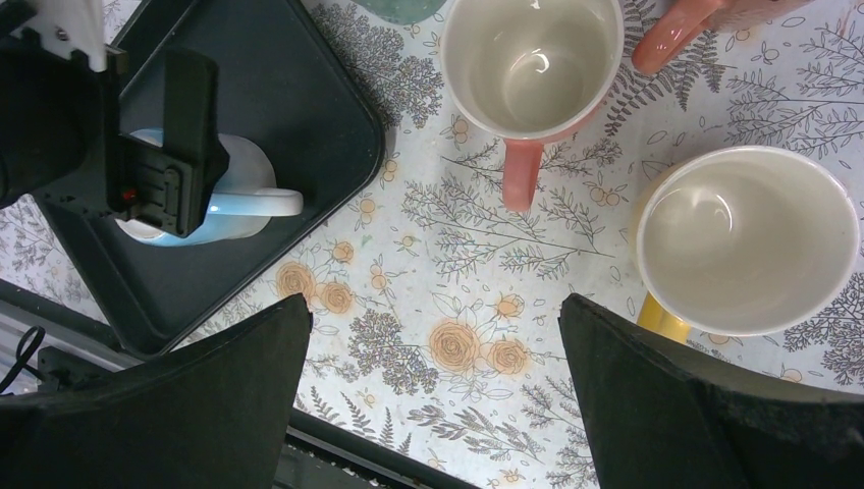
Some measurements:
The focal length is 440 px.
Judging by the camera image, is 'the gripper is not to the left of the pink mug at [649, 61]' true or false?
false
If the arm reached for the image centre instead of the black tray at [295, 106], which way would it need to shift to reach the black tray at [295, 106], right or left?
left
